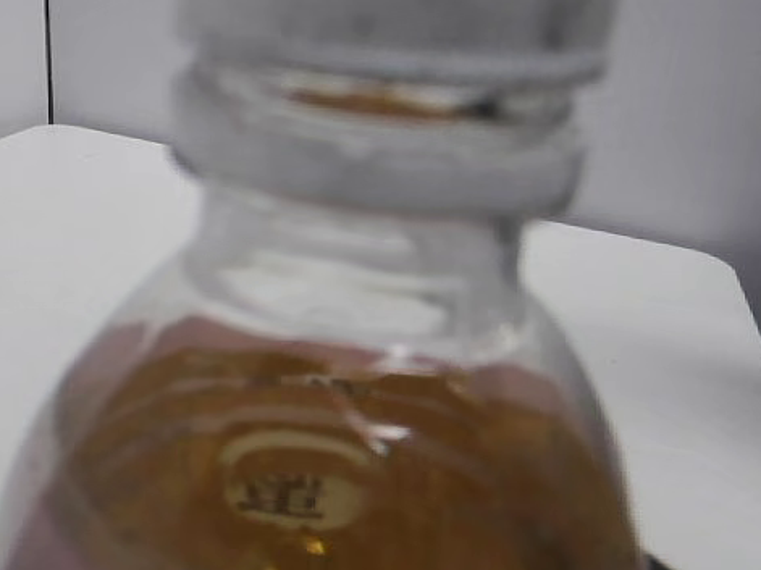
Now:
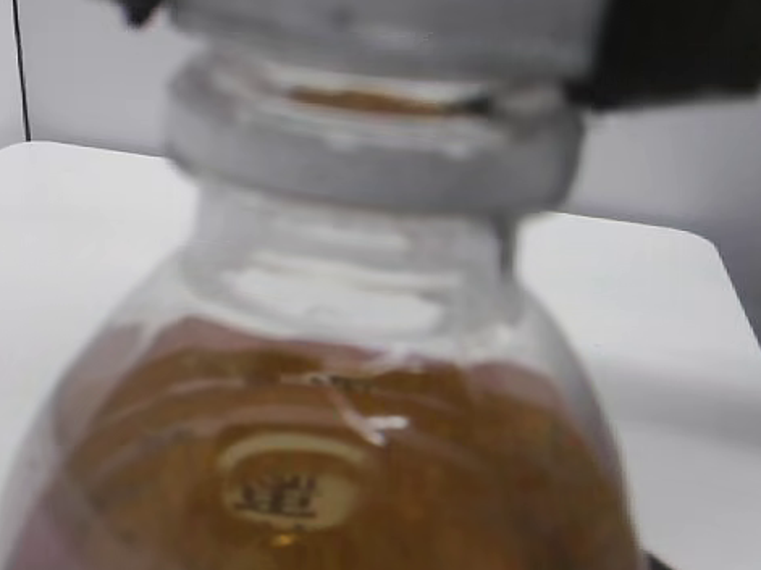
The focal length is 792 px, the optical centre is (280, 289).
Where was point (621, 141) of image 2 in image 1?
[642, 156]
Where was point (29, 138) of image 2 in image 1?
[52, 120]
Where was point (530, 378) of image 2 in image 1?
[540, 387]
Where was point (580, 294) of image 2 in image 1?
[594, 306]
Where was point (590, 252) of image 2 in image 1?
[605, 265]
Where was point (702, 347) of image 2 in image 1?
[713, 366]
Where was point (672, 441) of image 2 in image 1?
[680, 457]
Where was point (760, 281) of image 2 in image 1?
out of view
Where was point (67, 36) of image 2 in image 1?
[94, 21]
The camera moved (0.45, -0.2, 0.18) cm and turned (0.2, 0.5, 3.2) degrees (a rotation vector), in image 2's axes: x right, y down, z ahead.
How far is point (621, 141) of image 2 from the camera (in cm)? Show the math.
In image 1: (642, 156)
Lens distortion: small
With the camera's turn undone = (642, 156) rotated by (-0.2, -0.5, -3.2) degrees = (626, 140)
Disparity in x = 626 − 621 = 5 px, too small to triangulate
Depth ≈ 59.2 cm
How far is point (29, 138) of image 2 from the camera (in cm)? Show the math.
In image 1: (52, 120)
Lens distortion: small
With the camera's turn undone = (52, 120) rotated by (-0.2, -0.5, -3.2) degrees = (36, 136)
Disparity in x = 36 − 29 = 7 px, too small to triangulate
Depth ≈ 72.9 cm
